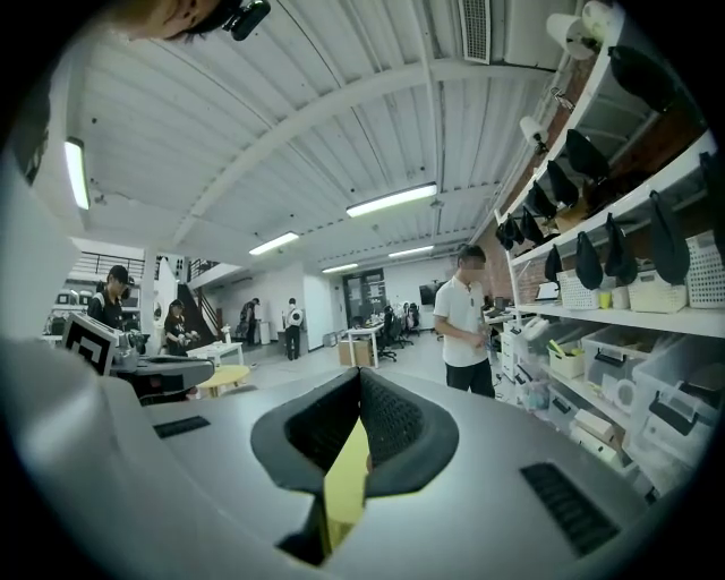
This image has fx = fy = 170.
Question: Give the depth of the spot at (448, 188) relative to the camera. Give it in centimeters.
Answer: The camera is 240.5 cm from the spot at (448, 188).

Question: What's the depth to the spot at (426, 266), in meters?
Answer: The spot at (426, 266) sits about 5.245 m away.

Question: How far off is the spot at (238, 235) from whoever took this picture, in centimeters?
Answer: Roughly 277.8 cm from the viewpoint.

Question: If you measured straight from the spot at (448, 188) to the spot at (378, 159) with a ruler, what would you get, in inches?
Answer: Around 53.4 in, point to point.

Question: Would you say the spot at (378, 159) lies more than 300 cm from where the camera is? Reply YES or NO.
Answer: NO.

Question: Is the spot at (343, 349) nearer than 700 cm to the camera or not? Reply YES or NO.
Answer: YES.

